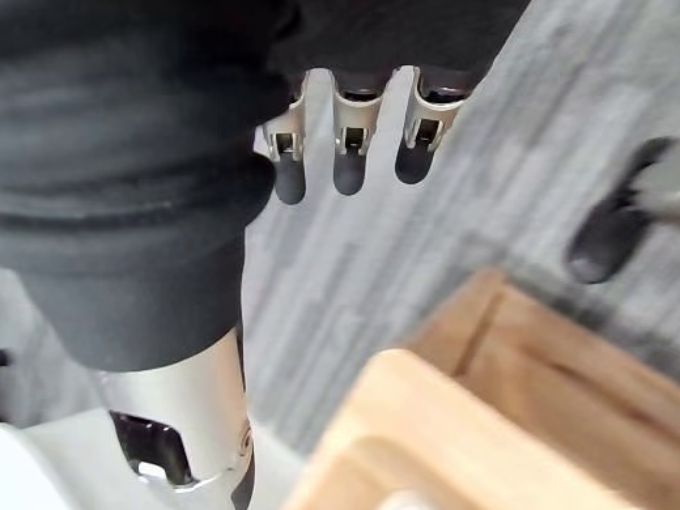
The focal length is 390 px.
Along the camera's viewing axis, the spot at pixel [636, 68] is 19 inches out.
Looking through the camera, the spot at pixel [85, 484] is about 25 inches away.
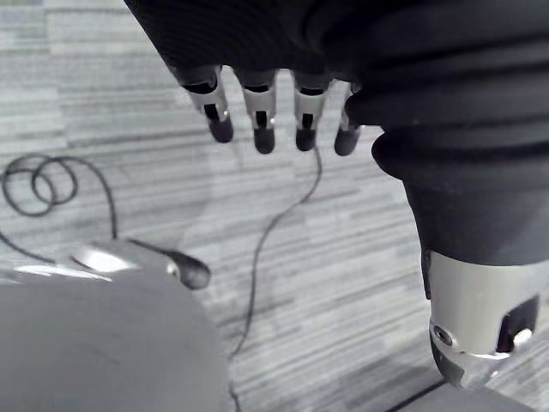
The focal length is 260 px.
Along the camera's viewing axis, the spot at pixel [491, 160] is 2 inches out.
Looking through the camera, the spot at pixel [479, 312] is about 3 inches away.
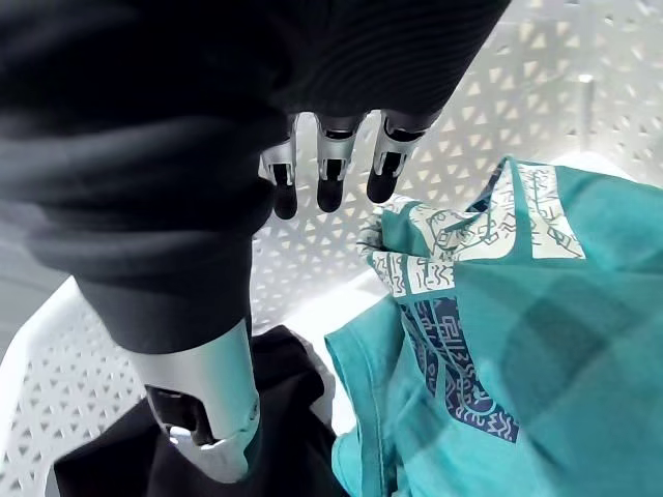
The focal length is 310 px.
Along the camera's viewing axis, the spot at pixel [411, 91] is 3 inches out.
Looking through the camera, the spot at pixel [104, 245] is about 2 inches away.
